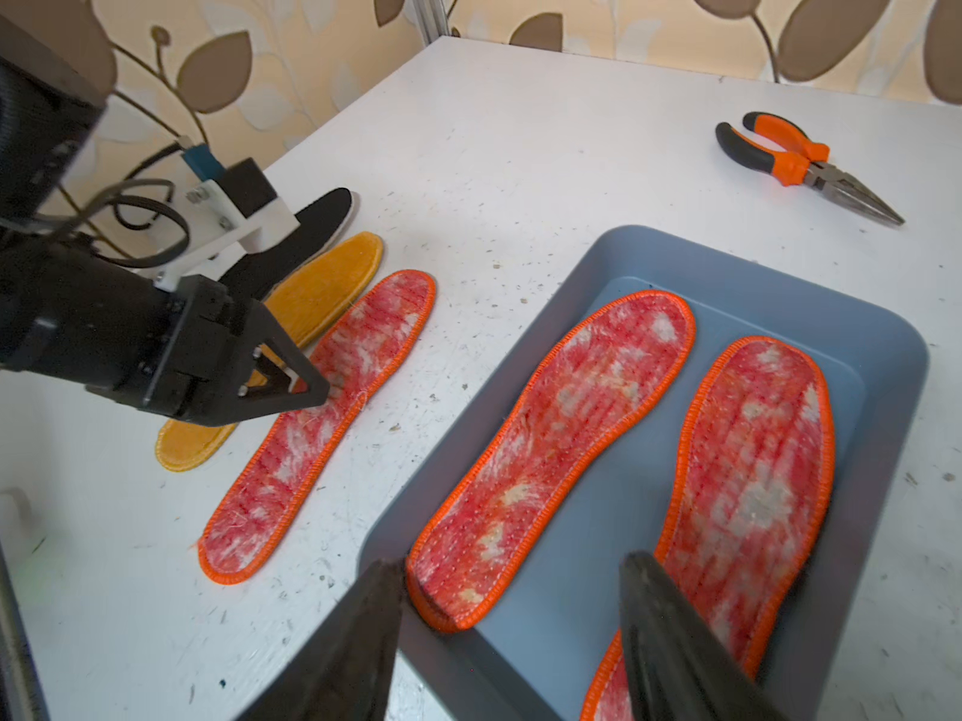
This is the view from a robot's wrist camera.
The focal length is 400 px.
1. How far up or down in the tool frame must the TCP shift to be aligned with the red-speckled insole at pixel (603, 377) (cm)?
3.9 centimetres down
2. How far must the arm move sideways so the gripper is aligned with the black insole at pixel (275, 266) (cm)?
23.0 centimetres left
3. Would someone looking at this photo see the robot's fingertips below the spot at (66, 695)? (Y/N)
N
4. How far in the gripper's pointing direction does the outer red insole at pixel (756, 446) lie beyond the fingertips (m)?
Roughly 0.111 metres
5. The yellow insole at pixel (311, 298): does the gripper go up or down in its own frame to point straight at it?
Down
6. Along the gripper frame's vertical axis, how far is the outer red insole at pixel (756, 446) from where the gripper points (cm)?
5.0 centimetres down
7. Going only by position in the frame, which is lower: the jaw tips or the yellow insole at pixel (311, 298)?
The jaw tips
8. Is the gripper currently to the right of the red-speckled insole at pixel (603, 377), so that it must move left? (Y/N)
N
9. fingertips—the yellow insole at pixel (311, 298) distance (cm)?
Roughly 32.9 centimetres
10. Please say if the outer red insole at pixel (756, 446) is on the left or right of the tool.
Right
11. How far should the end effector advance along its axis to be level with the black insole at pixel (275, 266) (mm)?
Roughly 332 millimetres
